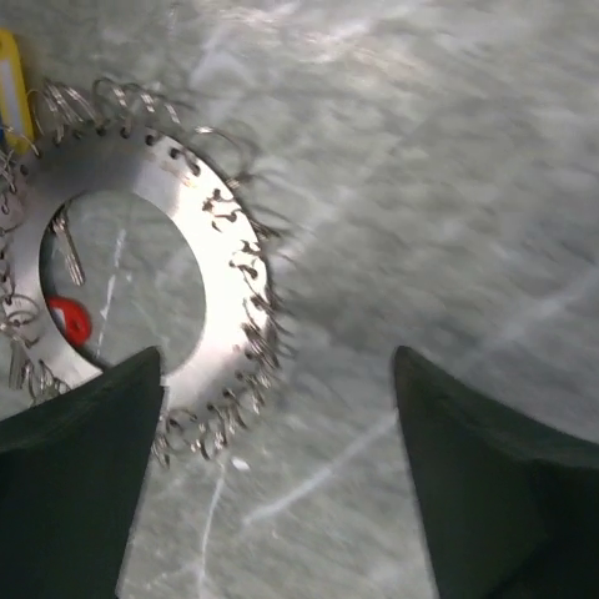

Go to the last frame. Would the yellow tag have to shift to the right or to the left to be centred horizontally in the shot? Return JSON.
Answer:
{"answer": "right"}
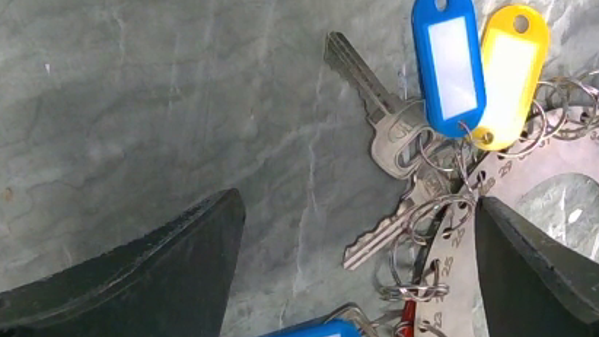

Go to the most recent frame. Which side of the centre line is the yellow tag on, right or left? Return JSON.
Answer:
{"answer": "right"}
